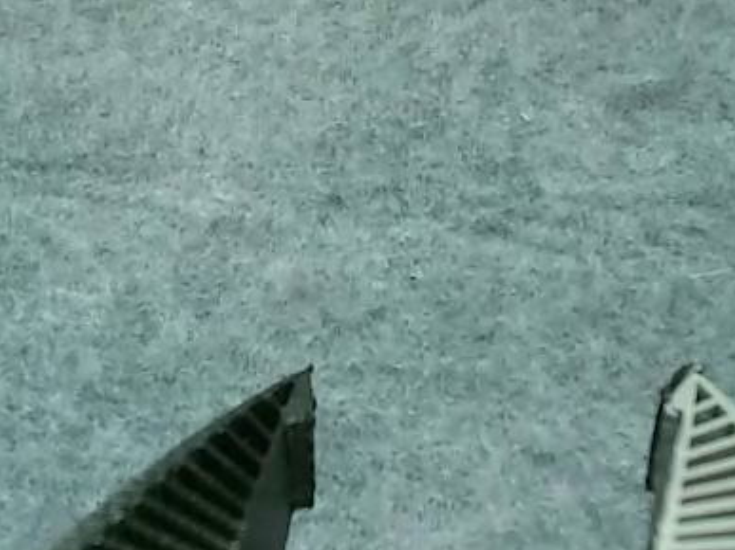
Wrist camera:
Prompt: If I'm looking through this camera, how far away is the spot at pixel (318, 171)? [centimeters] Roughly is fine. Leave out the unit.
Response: 19

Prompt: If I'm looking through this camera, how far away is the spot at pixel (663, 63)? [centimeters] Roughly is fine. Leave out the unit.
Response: 18

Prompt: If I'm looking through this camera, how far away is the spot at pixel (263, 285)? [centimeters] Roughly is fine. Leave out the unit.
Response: 18

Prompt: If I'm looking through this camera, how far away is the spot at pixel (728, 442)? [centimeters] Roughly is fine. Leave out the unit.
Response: 10

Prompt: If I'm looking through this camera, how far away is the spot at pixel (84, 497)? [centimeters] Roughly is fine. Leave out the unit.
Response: 17

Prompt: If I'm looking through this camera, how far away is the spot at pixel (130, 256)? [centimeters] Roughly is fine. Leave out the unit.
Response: 18

